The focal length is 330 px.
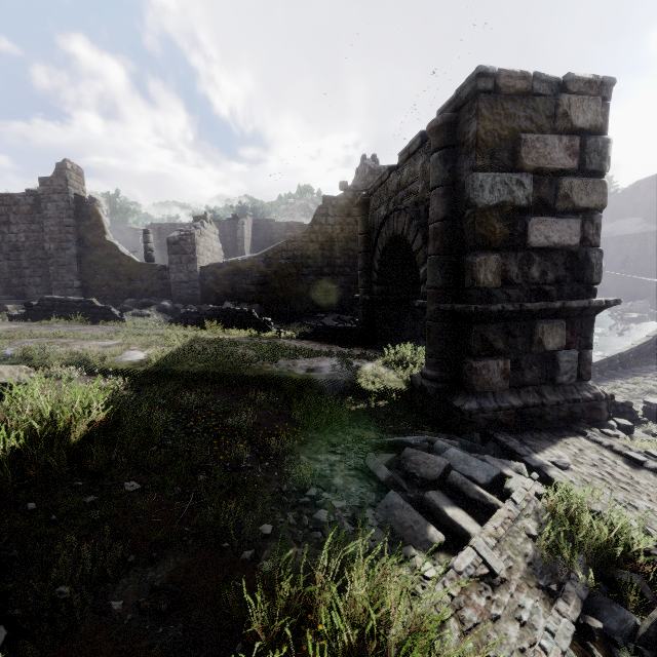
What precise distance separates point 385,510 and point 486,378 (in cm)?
328

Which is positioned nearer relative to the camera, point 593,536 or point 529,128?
point 593,536

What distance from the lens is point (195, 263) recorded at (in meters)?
15.8

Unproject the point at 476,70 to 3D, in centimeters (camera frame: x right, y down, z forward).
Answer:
(232, -404, 514)

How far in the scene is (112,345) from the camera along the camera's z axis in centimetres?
779

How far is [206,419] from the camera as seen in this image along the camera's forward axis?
5.21m

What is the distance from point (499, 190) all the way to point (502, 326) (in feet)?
7.59

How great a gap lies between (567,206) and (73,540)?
7.79 metres

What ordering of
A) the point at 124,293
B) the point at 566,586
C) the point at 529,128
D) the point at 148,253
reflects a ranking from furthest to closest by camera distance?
the point at 148,253 → the point at 124,293 → the point at 529,128 → the point at 566,586

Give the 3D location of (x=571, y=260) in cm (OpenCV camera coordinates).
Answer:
(437, -123, 592)

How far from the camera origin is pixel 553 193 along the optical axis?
5.70 meters

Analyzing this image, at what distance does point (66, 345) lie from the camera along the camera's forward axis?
24.5 ft

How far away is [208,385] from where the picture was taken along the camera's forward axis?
6.38 meters

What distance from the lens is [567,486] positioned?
374 cm

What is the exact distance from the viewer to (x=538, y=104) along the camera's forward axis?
544cm

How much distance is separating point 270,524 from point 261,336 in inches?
297

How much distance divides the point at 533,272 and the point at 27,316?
1519 centimetres

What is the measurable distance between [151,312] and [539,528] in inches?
590

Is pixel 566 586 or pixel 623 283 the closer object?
pixel 566 586

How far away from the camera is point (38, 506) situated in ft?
9.77

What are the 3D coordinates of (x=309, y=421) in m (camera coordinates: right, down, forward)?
(-0.33, 1.59, 5.63)

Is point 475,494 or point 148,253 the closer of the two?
point 475,494

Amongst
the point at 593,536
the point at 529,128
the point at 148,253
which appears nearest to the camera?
the point at 593,536
